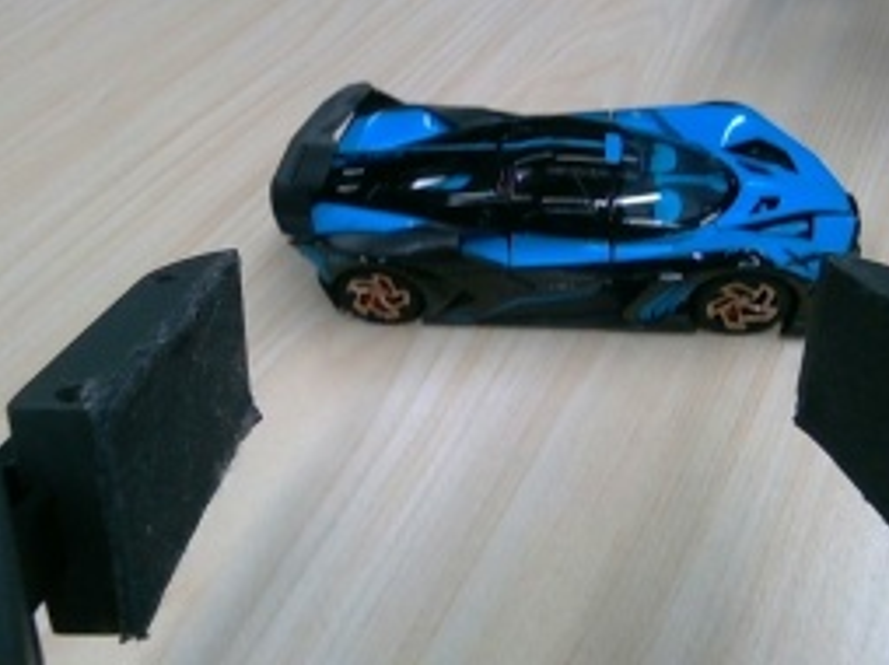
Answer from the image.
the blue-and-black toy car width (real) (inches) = 2.2
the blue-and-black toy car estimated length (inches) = 5.9
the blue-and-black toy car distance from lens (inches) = 7.4
